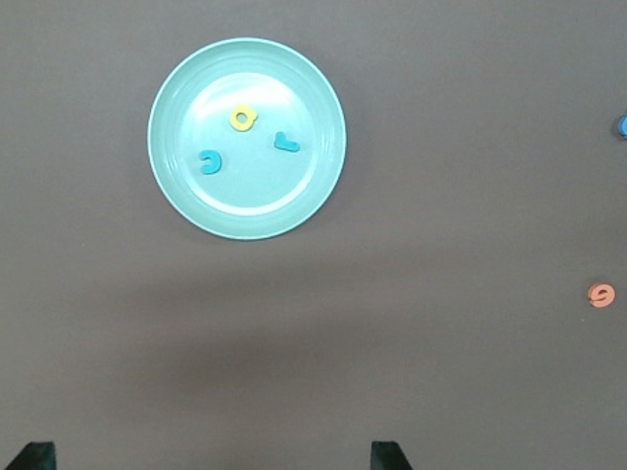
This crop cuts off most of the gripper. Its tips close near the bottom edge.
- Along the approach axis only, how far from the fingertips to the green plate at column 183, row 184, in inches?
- Approximately 15.6 inches.
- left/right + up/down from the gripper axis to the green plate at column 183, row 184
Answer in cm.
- 5.8 centimeters to the left, 9.7 centimeters up.
